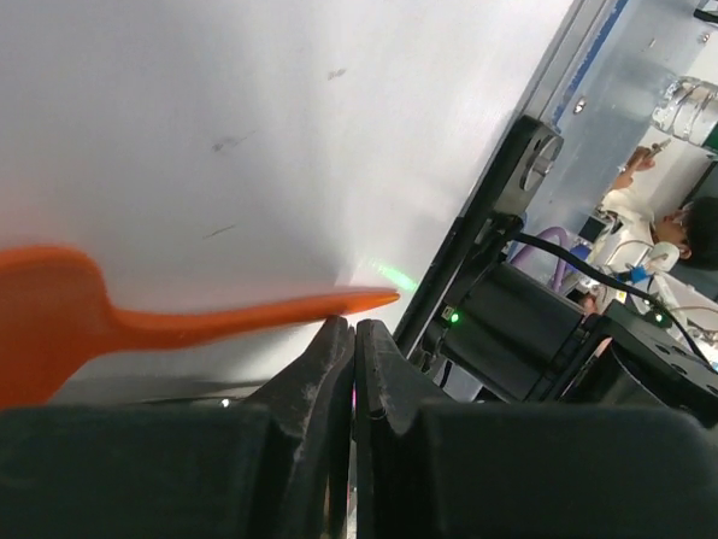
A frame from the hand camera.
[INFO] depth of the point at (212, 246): 10 cm
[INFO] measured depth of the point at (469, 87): 15 cm
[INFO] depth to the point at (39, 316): 7 cm
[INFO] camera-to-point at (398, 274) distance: 19 cm
